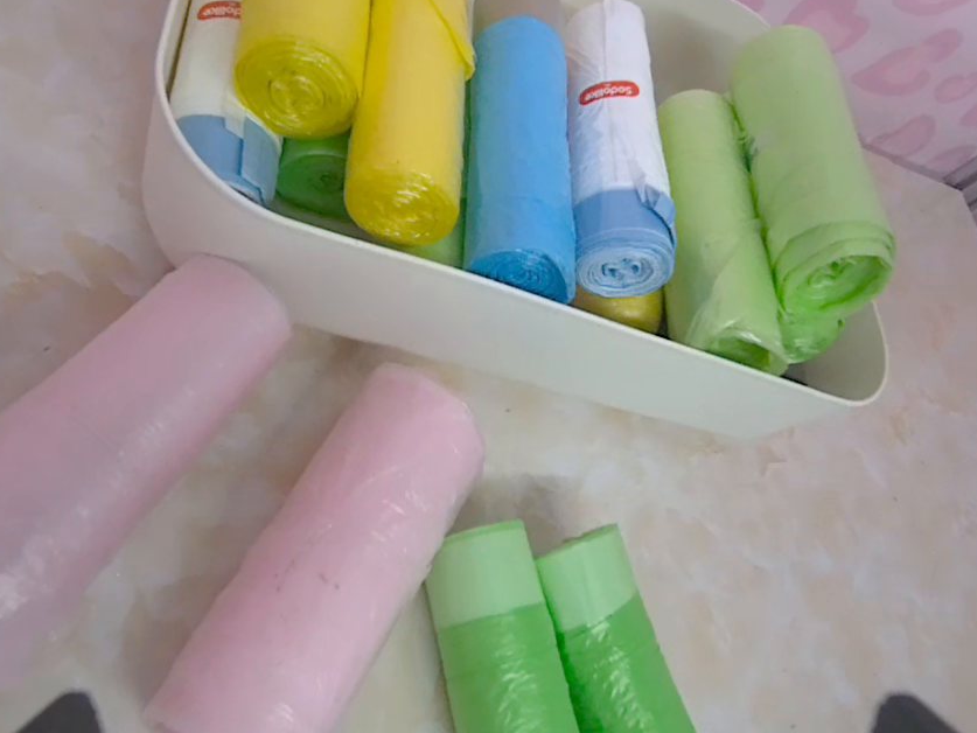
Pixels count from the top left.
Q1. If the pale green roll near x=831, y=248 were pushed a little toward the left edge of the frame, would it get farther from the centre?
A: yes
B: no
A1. B

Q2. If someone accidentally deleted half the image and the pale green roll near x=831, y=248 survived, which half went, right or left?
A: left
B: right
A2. A

